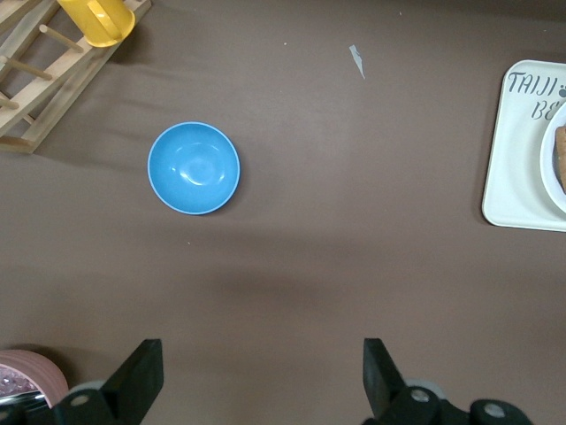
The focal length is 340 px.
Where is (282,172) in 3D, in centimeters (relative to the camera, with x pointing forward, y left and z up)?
(55.5, 0.5, 7.1)

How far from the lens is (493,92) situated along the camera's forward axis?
54.6 cm

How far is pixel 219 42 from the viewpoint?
0.527m

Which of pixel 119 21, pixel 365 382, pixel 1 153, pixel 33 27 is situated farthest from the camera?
pixel 1 153

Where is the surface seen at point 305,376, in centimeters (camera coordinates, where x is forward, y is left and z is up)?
(60.0, -3.5, -28.2)

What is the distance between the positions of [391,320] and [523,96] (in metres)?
0.426

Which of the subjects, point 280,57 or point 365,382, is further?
point 280,57

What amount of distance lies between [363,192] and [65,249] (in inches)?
19.80

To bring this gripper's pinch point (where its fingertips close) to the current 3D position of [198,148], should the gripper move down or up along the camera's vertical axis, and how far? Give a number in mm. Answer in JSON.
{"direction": "up", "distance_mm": 167}

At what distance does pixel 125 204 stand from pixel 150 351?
1.554ft

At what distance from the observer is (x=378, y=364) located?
0.410ft

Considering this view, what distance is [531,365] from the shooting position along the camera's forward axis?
603 mm

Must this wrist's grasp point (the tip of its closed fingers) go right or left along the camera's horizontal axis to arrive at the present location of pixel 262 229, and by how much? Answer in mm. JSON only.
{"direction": "left", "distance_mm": 29}

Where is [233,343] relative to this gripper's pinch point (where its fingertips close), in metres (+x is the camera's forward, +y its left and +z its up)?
(0.425, 0.081, -0.156)

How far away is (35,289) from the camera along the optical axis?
57.1cm

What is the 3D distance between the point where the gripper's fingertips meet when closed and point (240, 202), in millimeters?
410

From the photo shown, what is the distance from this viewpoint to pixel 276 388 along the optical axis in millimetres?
601

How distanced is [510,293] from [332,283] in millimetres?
312

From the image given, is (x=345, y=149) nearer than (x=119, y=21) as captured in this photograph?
No

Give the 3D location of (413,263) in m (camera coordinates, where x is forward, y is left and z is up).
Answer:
(0.579, -0.216, -0.079)

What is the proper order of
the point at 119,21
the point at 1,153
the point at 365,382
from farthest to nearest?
the point at 1,153
the point at 119,21
the point at 365,382

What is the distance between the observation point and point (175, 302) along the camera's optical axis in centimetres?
57.8

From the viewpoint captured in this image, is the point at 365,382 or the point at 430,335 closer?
the point at 365,382

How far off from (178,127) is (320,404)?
525mm

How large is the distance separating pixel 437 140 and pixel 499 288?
0.913 ft

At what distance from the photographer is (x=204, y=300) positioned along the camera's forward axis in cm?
57.9

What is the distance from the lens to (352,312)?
587 millimetres
